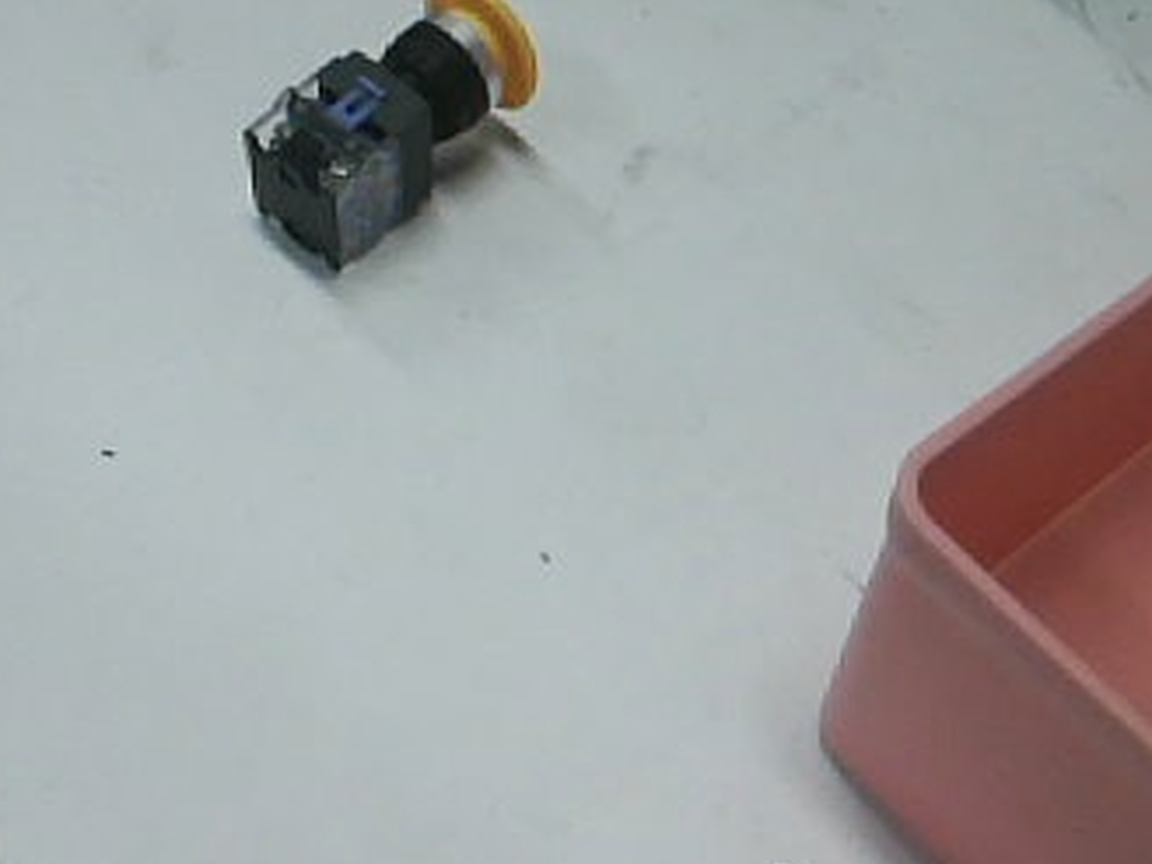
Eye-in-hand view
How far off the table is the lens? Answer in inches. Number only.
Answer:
14
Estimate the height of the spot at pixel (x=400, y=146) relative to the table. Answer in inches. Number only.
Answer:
1
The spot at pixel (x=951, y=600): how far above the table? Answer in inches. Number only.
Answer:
4
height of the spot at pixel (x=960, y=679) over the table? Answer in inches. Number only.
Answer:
3
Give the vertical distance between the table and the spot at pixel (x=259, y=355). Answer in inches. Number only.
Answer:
0
